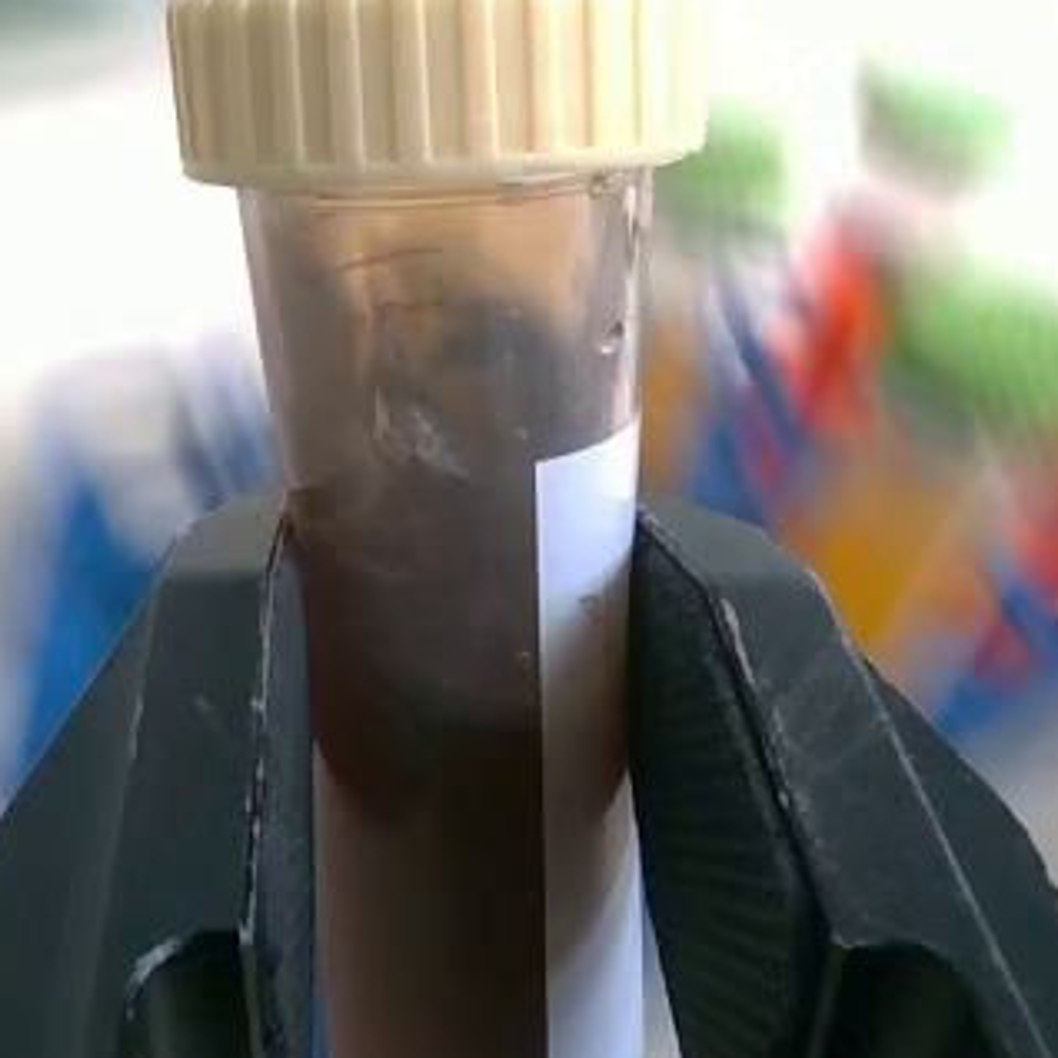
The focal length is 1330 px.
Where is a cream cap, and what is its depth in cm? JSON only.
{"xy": [480, 64], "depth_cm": 7.2}
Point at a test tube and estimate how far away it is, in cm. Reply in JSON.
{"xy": [444, 128], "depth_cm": 7.4}
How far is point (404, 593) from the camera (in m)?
0.083
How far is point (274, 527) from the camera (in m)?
0.088
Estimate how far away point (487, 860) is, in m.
0.087
